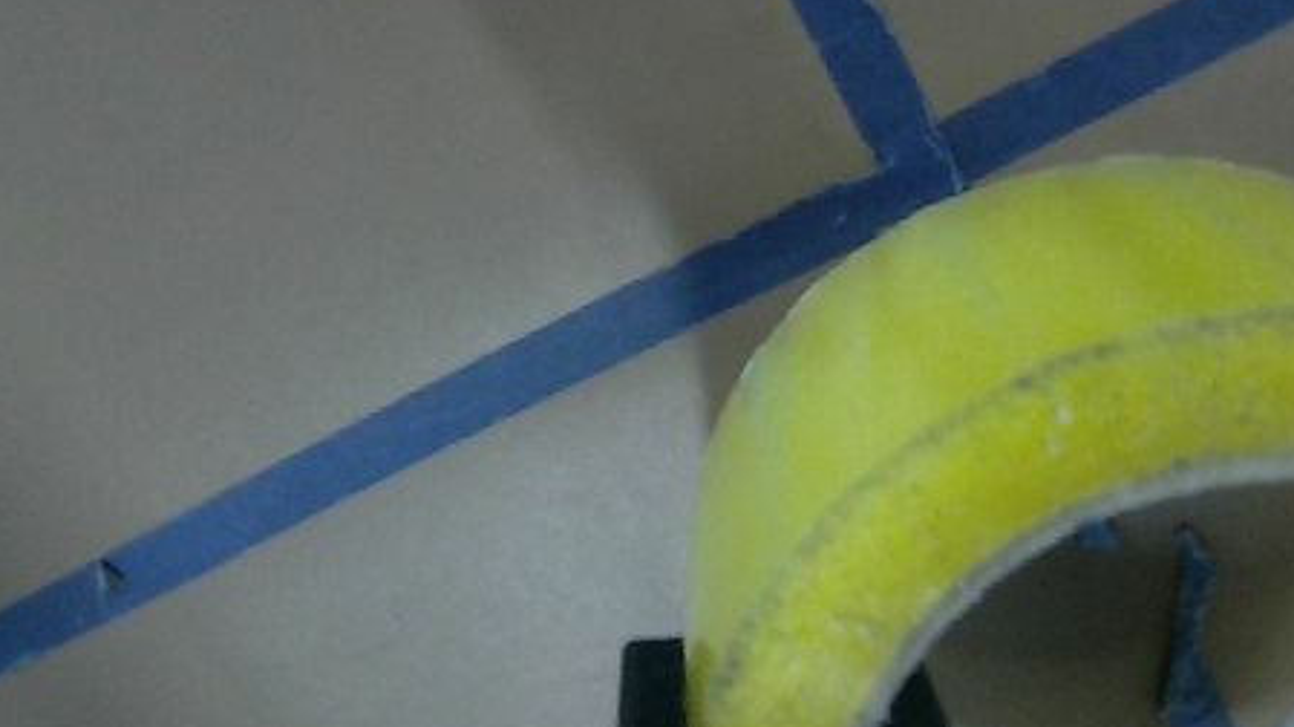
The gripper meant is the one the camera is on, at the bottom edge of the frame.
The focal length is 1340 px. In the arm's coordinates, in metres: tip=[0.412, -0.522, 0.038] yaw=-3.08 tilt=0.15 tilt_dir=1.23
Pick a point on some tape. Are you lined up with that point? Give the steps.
Tape: pixel (1076, 347)
Going straight down, the gripper lands at: (767, 722)
Gap right in the picture ~ 0.028 m
Gap up in the picture ~ 0.055 m
Picture right, in the arm's axes = (cos(yaw), sin(yaw)) = (cos(-3.08), sin(-3.08)) = (-0.998, -0.062)
Picture up, in the arm's axes = (-sin(yaw), cos(yaw)) = (0.062, -0.998)
Move = gap right * picture right + gap up * picture up = 0.028 * (-0.998, -0.062) + 0.055 * (0.062, -0.998) = (-0.025, -0.057) m
Target = tip + move = (0.412, -0.522) + (-0.025, -0.057) = (0.387, -0.579) m
Distance to move = sqrt((-0.025)**2 + (-0.057)**2) = 0.062 m
Lined up (within 0.02 m)? 0.062 >= 0.02, so no
